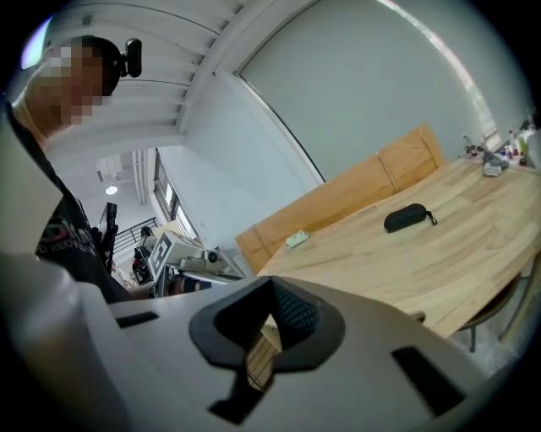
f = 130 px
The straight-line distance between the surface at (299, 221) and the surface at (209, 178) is 124.1 cm.
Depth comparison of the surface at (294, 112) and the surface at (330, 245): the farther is the surface at (294, 112).
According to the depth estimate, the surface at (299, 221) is 98.5 cm from the camera.
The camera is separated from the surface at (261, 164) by 105.4 cm.
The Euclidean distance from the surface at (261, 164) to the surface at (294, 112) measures 52.1 cm.
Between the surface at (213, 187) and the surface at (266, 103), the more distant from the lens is the surface at (213, 187).
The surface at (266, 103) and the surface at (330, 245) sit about 127.1 cm from each other.
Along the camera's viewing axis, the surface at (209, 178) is 150.0 cm out.
